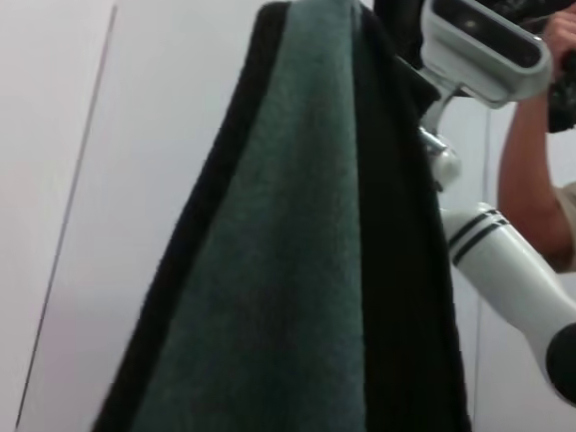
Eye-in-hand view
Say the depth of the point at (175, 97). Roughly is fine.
0.92 meters

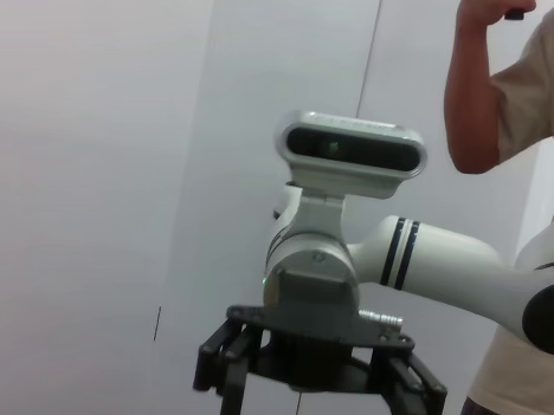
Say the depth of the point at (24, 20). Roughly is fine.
0.82 meters

